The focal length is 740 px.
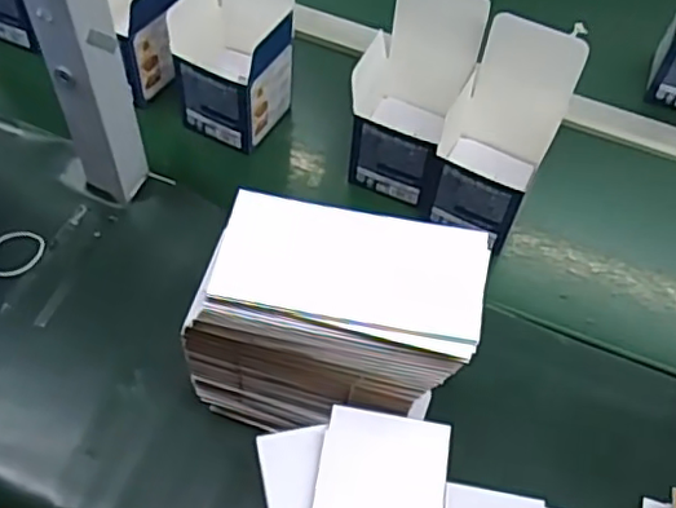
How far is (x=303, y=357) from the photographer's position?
45.2cm

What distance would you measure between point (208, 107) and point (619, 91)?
0.452 m

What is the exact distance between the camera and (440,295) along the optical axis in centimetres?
43.3

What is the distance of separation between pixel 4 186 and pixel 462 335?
0.467 meters

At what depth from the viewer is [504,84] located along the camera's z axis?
0.618 m

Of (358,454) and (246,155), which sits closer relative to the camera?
(358,454)

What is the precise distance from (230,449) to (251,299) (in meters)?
0.195

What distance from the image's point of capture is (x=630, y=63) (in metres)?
0.803

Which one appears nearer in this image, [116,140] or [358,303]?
[358,303]

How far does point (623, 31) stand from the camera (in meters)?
0.798

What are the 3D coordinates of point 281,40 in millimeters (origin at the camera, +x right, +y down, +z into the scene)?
(-51, -189, 661)

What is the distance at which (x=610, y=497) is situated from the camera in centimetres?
53.9

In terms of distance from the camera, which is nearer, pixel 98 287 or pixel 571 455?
pixel 571 455

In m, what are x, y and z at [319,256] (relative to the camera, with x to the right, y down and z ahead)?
(-0.011, 0.002, 0.448)

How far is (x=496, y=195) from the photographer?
2.031ft

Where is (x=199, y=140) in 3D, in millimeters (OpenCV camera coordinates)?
(-133, -109, 713)

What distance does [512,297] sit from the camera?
643 millimetres

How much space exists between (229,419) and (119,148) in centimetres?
24.3

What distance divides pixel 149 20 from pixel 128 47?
31mm

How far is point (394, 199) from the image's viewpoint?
696 mm

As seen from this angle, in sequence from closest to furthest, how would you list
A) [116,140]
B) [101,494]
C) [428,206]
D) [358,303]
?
[358,303] → [101,494] → [116,140] → [428,206]

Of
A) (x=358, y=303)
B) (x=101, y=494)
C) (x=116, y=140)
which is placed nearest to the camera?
(x=358, y=303)

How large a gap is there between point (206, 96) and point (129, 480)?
0.339 metres
